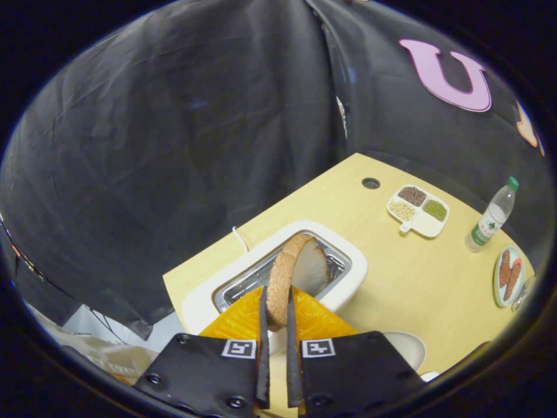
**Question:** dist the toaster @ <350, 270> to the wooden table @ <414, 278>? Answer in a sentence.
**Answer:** I get 23.0 cm.

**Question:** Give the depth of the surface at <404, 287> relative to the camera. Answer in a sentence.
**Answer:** That's 25.8 cm.

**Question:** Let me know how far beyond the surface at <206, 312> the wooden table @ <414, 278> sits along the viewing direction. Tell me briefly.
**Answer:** Approximately 12.0 cm.

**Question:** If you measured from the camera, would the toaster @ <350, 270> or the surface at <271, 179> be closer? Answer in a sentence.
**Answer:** The toaster @ <350, 270> is the nearer one.

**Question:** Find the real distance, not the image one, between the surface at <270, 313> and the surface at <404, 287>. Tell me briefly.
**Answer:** About 29.1 cm, straight-line.

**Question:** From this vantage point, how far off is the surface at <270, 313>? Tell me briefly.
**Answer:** Maybe 10.2 cm.

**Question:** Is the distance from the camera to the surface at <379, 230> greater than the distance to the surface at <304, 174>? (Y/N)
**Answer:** N.

